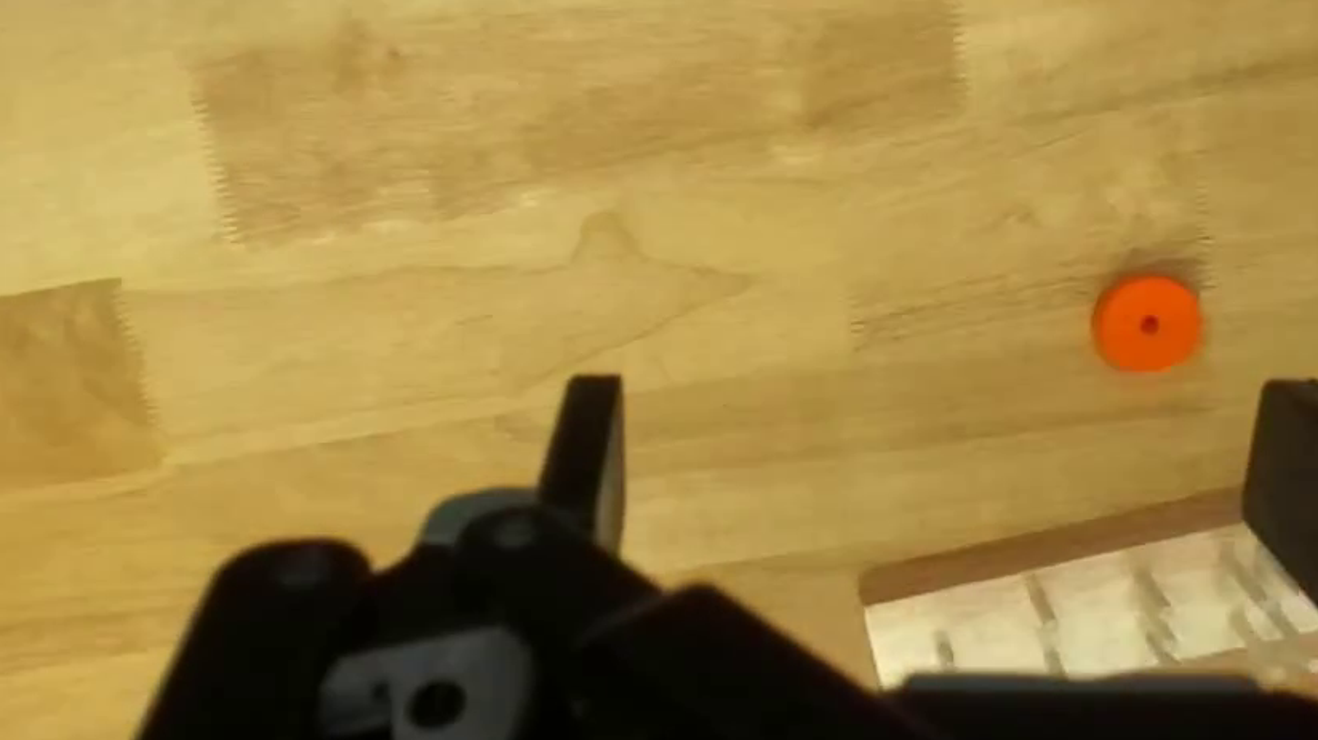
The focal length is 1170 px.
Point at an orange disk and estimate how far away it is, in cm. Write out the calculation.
Location: (1128, 338)
Opposite edges: (1090, 320), (1203, 320)
Apparent size = 1203 − 1090 = 113 px
Physical size ≈ 4.1 cm
Depth = focal length × physical size / apparent size = 1170 × 4.1 / 113 = 42.5 cm
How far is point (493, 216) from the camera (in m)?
0.430
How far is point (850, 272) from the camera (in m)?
0.435
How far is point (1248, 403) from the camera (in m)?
0.450
